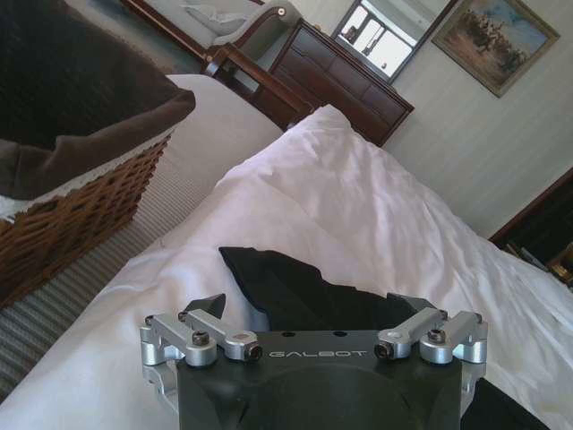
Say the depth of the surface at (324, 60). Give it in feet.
9.3 feet
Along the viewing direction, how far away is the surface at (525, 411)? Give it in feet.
1.4 feet
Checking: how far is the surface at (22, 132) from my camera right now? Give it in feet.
1.6 feet
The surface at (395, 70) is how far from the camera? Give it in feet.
10.4 feet
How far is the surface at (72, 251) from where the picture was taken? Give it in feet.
1.3 feet
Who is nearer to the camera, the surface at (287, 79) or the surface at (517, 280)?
The surface at (517, 280)
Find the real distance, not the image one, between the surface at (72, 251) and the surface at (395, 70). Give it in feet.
10.9 feet
